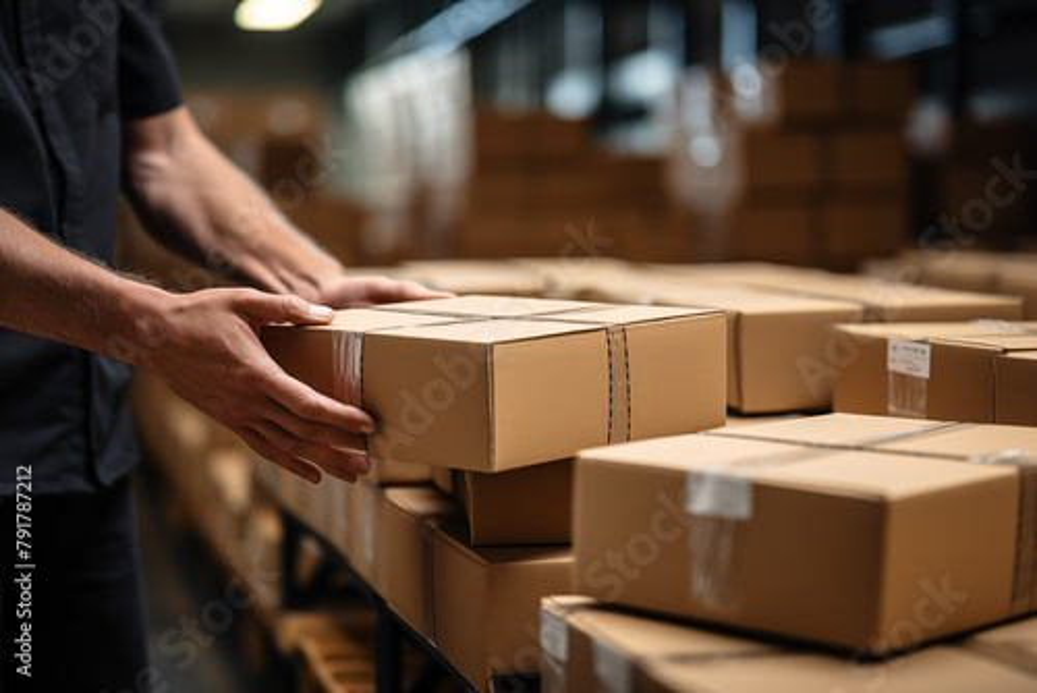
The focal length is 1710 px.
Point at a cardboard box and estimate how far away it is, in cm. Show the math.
Position in the image: (515, 376)
Edges: (270, 351), (722, 376)
Size in pixels = √((722 - 270)² + (376 - 351)²) = 453 px
Real size ≈ 33.0 cm
Depth = focal length × real size / size in pixels = 1710 × 33.0 / 453 = 124.6 cm
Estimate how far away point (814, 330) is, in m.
1.500
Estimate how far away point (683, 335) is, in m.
1.295
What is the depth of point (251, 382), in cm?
123.2
